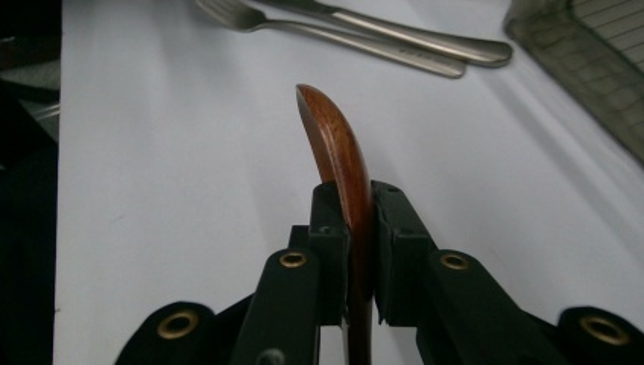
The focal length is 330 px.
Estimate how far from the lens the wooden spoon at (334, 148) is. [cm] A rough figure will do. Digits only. 8
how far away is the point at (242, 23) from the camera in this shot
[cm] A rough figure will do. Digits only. 22
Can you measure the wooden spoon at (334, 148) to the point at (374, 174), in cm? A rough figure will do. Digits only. 8
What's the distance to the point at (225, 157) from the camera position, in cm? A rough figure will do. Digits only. 18
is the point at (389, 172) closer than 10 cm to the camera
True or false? False
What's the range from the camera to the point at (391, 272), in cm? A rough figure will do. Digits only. 7
